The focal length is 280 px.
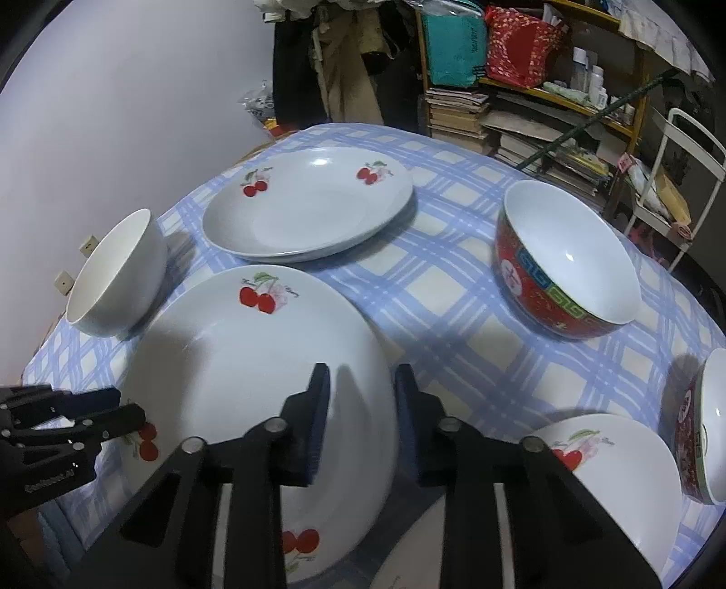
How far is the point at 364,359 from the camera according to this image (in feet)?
0.432

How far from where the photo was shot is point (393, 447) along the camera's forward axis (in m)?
0.101

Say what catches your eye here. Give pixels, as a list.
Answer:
- red patterned bowl (699, 431)

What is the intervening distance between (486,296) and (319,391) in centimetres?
12.3

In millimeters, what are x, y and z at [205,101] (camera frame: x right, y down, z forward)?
(-598, -761, 736)

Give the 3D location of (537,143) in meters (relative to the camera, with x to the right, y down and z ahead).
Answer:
(0.527, -0.473, 0.618)

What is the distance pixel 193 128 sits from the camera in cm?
77.7

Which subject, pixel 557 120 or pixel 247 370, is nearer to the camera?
pixel 247 370

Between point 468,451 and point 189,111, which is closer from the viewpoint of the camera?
point 468,451

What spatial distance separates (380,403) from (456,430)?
46 mm

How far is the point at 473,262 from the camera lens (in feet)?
0.599

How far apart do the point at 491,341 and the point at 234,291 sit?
0.166 m

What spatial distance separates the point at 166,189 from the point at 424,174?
1.078m

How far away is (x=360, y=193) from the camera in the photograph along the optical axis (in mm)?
256

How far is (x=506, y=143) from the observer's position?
27.35 inches

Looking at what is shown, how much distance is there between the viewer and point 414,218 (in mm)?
219

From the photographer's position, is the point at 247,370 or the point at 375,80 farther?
the point at 375,80

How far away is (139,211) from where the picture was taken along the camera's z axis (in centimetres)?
20.6
